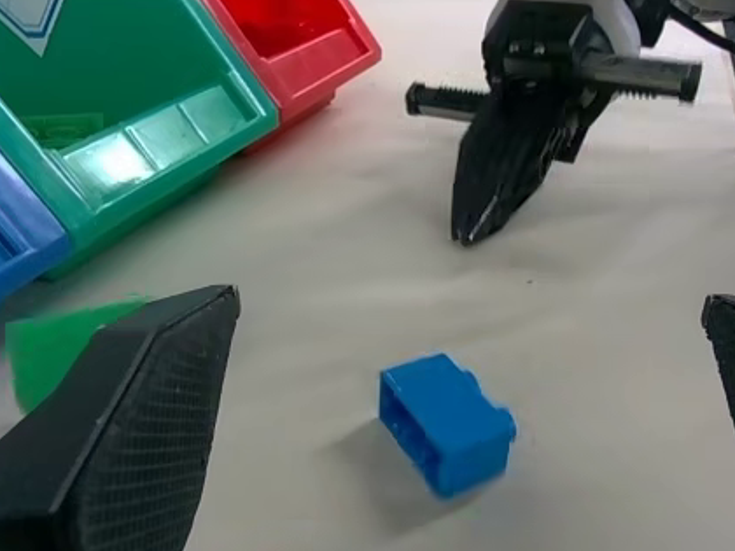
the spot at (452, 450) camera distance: 15.2 centimetres
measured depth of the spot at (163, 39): 30.2 centimetres
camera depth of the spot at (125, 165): 23.1 centimetres
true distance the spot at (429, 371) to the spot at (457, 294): 5.8 centimetres
